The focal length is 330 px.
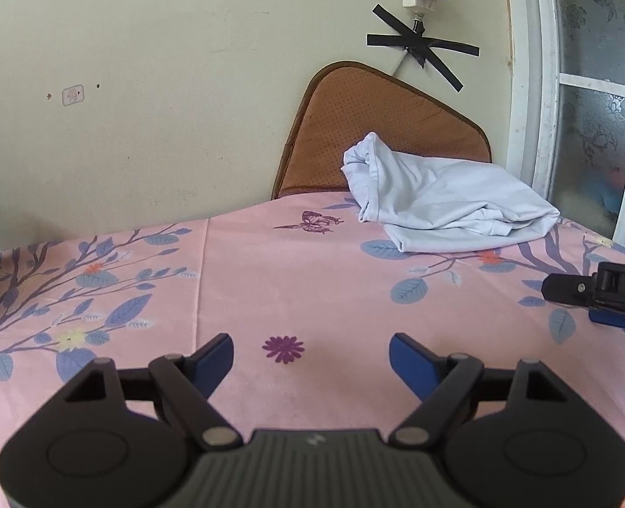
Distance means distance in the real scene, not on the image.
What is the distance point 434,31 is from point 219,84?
342 millimetres

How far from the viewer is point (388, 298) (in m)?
0.232

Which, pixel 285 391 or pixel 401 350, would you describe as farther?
pixel 285 391

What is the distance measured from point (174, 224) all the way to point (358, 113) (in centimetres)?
28.8

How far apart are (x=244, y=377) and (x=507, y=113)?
63.9cm

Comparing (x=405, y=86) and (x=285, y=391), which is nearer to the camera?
(x=285, y=391)

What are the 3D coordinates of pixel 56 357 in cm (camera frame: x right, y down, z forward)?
(-19.0, 7.5, 17.5)

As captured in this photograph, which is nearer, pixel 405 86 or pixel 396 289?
pixel 396 289

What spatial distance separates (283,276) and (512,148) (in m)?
0.546

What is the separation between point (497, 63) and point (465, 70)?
0.094m

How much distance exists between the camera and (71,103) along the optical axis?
29.4 cm

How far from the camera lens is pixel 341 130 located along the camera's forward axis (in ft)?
1.364

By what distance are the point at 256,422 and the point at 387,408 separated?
6.6 cm

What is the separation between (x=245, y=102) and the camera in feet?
1.233

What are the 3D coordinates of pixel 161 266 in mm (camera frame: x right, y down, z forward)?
(-151, 12, 300)

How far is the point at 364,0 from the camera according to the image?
1.155 ft

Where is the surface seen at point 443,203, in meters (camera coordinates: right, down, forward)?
(0.145, -0.057, 0.337)

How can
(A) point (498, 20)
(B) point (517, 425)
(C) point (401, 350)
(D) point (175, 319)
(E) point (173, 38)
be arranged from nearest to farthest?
(B) point (517, 425), (C) point (401, 350), (D) point (175, 319), (E) point (173, 38), (A) point (498, 20)

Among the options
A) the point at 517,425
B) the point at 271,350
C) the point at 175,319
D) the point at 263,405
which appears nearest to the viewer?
the point at 517,425

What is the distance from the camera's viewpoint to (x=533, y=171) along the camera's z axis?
1.741ft

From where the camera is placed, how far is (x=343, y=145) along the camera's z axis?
0.426 m

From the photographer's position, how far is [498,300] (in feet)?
0.714

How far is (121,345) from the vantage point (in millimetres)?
193
